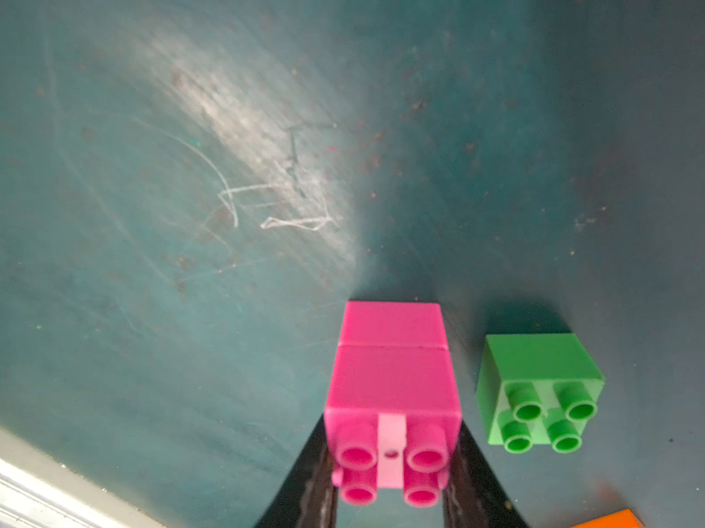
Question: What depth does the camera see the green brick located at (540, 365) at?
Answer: ~9.1cm

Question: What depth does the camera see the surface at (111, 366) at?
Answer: ~12.6cm

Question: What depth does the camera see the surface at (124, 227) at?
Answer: ~9.6cm

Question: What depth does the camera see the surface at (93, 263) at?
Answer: ~10.3cm

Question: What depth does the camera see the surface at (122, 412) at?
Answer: ~14.0cm

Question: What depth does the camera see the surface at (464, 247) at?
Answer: ~9.0cm

